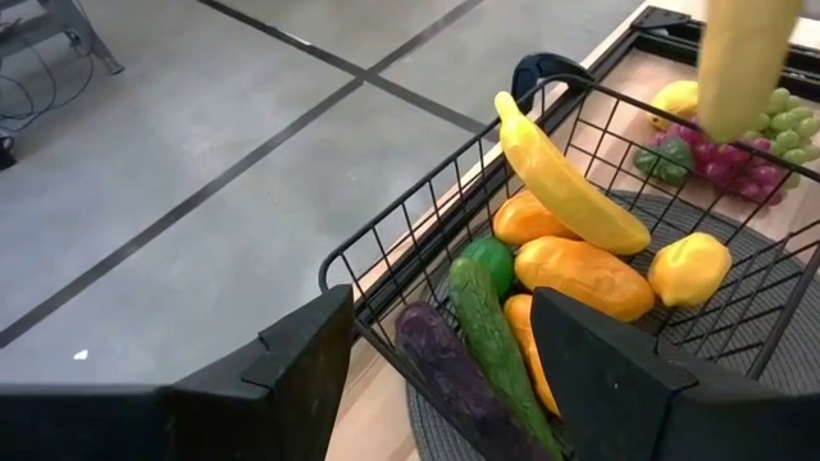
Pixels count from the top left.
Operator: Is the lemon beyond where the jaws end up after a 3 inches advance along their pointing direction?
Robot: yep
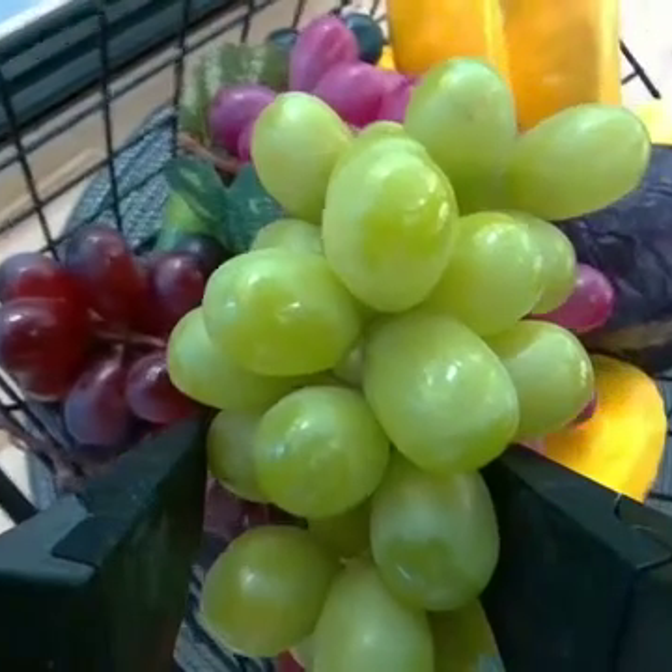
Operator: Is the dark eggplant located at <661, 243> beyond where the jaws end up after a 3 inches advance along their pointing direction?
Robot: nope
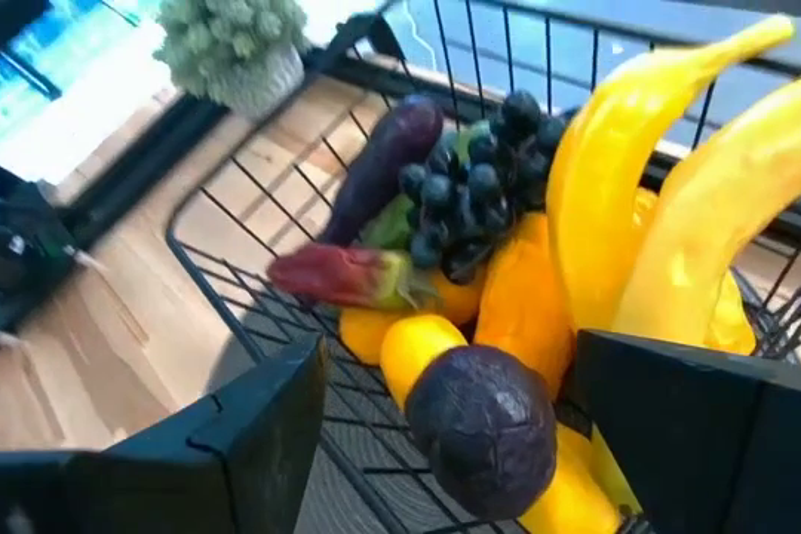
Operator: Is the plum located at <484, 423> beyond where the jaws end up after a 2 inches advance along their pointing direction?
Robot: nope
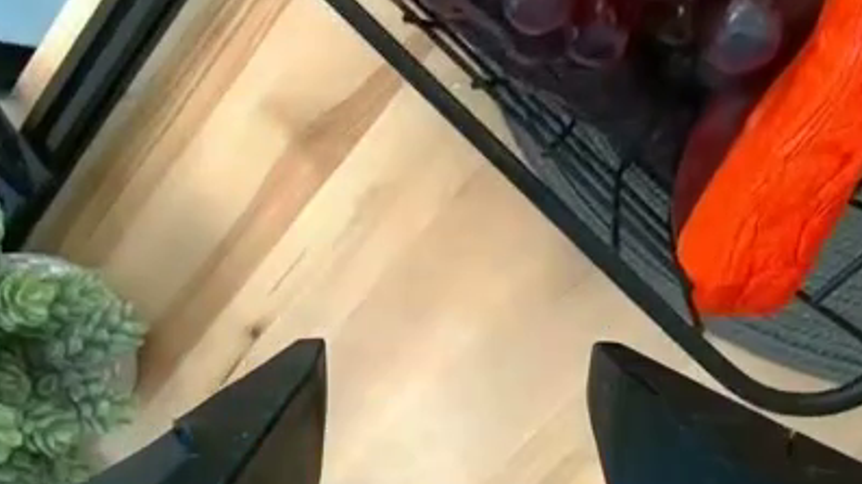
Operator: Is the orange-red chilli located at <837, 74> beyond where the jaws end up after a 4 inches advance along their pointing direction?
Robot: nope
